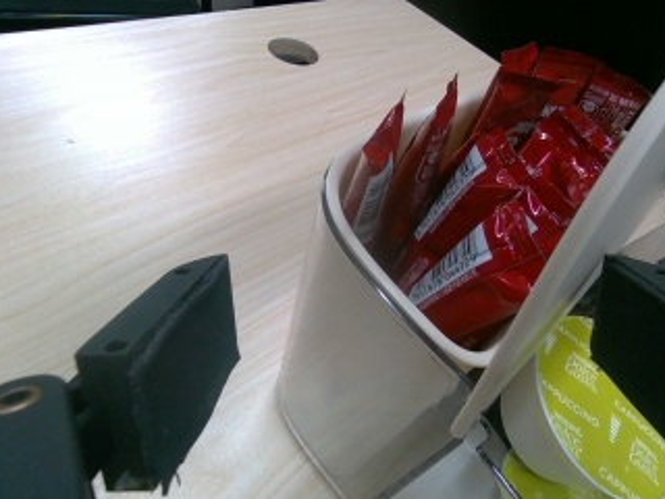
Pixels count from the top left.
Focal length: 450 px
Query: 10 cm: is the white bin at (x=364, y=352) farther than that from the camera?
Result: Yes.
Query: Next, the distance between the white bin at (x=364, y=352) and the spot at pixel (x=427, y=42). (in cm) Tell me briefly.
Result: About 49.8 cm apart.
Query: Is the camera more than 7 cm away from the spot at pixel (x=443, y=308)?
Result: Yes.
